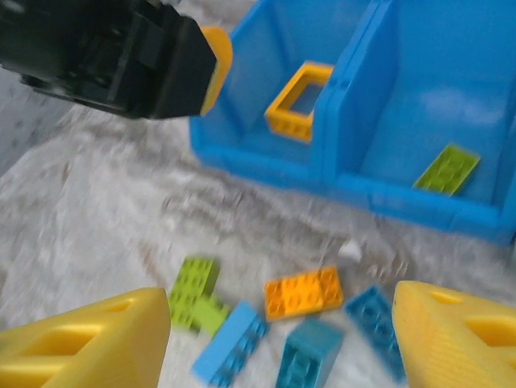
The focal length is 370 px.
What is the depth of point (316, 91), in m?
0.473
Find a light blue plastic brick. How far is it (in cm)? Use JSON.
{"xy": [235, 340], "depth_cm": 28.3}
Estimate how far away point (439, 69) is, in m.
0.437
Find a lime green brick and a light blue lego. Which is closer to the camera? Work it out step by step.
Lime green brick: at (445, 177), depth ≈ 33.3 cm
Light blue lego: at (370, 310), depth ≈ 28.3 cm
Compare the depths: 28.3 < 33.3
Closer: light blue lego
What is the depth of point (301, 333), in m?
0.276
